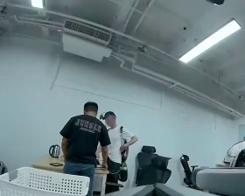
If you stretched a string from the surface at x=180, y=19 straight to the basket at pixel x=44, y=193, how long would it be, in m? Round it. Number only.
3.3
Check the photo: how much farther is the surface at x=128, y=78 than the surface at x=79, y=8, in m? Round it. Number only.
1.0
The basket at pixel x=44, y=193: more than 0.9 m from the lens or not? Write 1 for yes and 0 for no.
0
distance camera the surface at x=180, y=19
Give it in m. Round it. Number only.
2.5
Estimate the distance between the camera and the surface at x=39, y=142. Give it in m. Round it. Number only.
2.6
